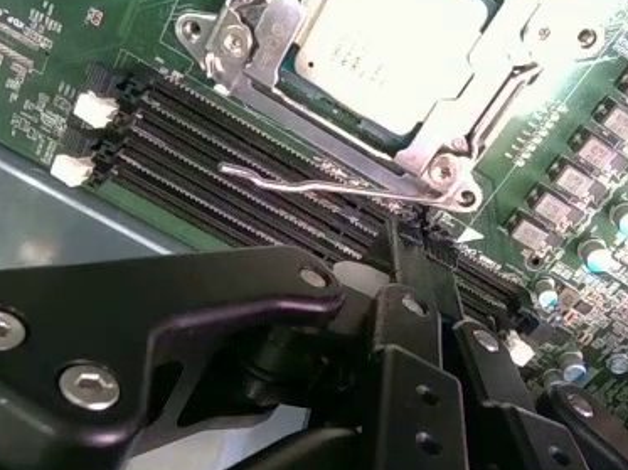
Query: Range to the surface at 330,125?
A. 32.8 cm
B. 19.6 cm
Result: B
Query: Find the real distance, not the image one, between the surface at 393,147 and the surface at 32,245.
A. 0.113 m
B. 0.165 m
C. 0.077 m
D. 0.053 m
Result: A
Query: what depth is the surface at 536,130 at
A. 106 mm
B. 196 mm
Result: B
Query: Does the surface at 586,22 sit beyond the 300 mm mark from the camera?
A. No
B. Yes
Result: A
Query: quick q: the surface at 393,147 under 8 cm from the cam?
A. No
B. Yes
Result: A
